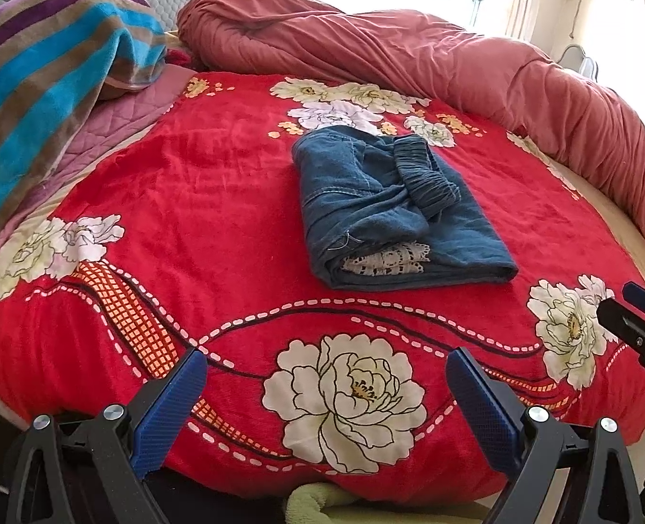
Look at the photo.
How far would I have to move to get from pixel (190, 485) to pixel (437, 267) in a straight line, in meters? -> 0.229 meters
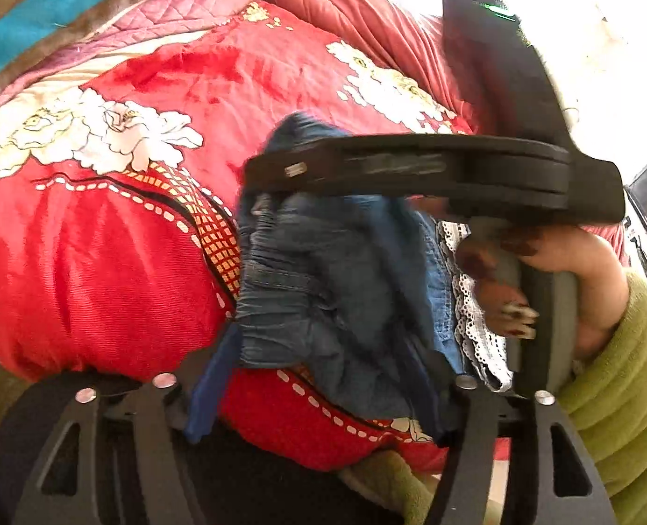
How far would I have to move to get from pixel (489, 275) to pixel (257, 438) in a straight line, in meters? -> 0.126 meters
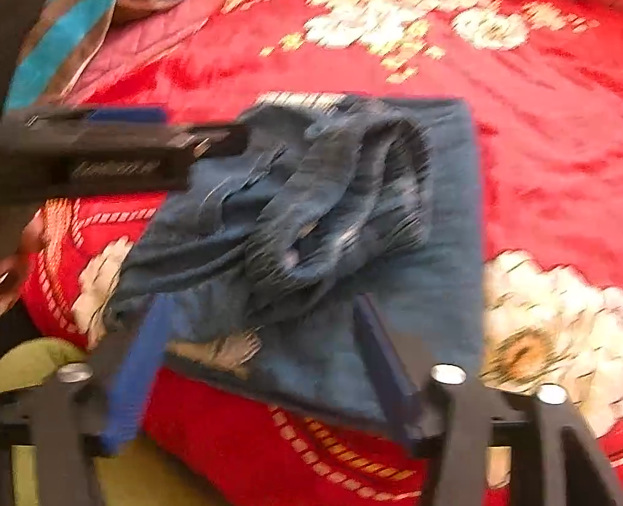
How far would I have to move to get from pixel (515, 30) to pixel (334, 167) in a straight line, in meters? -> 0.391 meters
